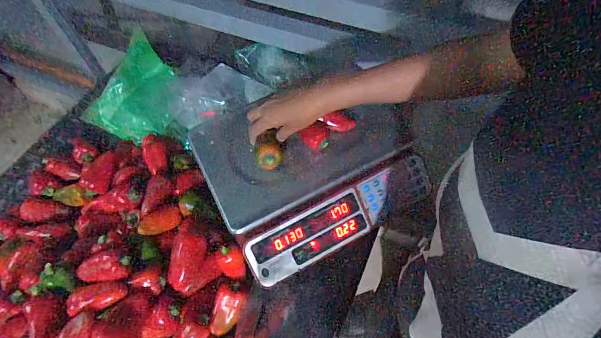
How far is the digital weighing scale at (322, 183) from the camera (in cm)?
61.5
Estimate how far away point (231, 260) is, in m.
0.543
